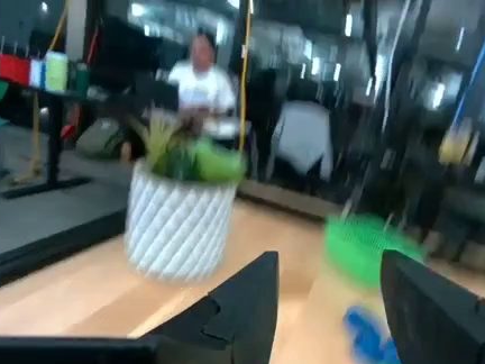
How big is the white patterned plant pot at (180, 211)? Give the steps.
Real span ~ 12.6 cm
Edges: (127, 215), (227, 234)
Span in the image = sqrt((227 - 127)**2 + (234 - 215)**2) = 102 px
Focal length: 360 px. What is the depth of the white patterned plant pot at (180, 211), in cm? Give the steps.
Depth = focal length * real span / span in the image = 360 * 12.6 / 102 = 44.5 cm
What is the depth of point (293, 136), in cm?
313.4
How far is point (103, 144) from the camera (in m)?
3.846
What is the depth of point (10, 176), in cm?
281.7
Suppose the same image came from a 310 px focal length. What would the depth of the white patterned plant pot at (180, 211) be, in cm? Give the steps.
Depth = focal length * real span / span in the image = 310 * 12.6 / 102 = 38.3 cm
